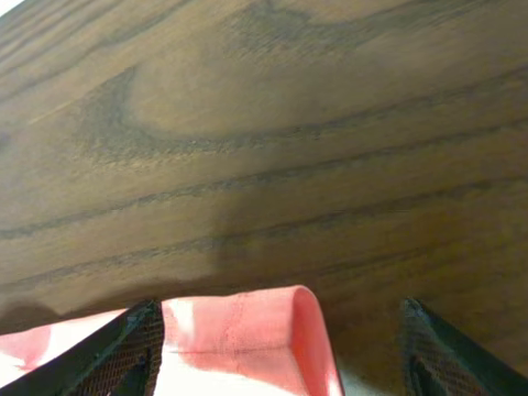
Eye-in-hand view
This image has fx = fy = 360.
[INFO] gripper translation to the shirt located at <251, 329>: 0.8cm left, then 0.5cm down, then 0.4cm forward
